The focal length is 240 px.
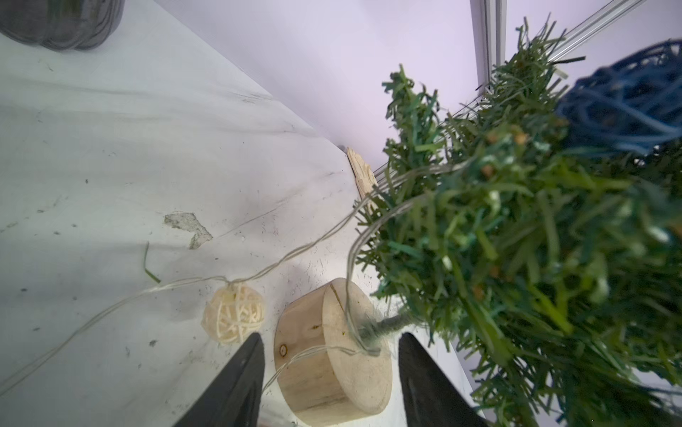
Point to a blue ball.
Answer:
(623, 100)

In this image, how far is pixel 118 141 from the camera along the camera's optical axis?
0.541 feet

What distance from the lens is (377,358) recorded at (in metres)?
0.196

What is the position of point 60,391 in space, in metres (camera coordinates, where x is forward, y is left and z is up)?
(0.097, 0.112, -0.069)

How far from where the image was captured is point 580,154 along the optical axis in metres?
0.067

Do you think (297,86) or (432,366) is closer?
(432,366)

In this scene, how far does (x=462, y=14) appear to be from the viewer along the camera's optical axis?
45.0 centimetres

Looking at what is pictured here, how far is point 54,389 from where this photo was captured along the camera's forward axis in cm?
9.6

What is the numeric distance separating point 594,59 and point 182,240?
0.887 meters

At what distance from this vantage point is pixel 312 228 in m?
0.312

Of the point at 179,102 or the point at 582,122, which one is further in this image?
the point at 179,102

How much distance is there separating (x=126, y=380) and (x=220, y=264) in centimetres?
7.9

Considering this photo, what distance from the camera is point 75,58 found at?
16.8cm

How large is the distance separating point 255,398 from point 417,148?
3.49 inches

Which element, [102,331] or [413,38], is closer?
[102,331]

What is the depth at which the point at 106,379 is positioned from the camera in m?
0.108

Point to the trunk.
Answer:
(387, 325)

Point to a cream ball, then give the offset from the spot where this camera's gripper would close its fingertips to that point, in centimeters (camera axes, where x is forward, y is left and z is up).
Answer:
(233,314), offset (2.7, 5.3, 0.1)

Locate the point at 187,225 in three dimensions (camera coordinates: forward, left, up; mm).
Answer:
(176, 109, -10)

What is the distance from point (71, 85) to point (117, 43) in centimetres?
7.3

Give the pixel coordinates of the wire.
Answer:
(295, 255)
